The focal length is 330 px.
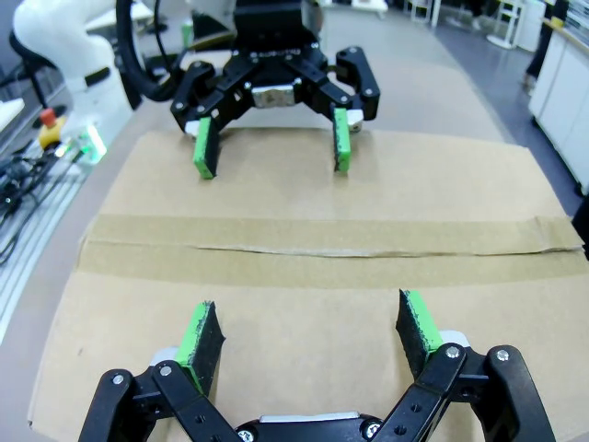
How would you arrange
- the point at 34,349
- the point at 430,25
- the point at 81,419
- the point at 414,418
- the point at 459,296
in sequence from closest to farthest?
1. the point at 414,418
2. the point at 81,419
3. the point at 459,296
4. the point at 34,349
5. the point at 430,25

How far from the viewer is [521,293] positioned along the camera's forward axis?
0.152 m

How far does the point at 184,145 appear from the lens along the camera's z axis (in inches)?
9.66

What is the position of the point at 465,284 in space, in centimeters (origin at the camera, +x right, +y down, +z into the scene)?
(8.9, 2.9, 15.8)

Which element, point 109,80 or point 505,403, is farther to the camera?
point 109,80

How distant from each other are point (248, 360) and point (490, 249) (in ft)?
0.494

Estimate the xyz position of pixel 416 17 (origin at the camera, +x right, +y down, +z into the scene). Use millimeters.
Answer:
(1562, -2701, 3518)

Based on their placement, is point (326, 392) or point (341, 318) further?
point (341, 318)

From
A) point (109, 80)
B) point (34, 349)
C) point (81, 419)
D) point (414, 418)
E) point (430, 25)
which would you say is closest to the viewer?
point (414, 418)

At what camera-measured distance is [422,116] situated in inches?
18.72

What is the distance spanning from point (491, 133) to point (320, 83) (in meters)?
0.384

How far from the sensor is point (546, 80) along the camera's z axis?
1834 millimetres

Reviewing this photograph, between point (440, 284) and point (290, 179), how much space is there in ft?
0.369

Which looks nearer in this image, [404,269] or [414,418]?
[414,418]

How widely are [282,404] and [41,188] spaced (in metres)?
0.690

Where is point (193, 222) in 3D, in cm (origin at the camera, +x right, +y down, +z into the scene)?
(-6.0, -0.3, 19.2)

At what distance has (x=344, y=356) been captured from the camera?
0.444 feet

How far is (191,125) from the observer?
0.225 m

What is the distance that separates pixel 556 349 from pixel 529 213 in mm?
105

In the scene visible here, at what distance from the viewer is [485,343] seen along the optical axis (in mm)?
135

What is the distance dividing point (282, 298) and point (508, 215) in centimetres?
16.1

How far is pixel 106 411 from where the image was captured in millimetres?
73

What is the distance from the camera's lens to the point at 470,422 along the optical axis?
0.361 feet
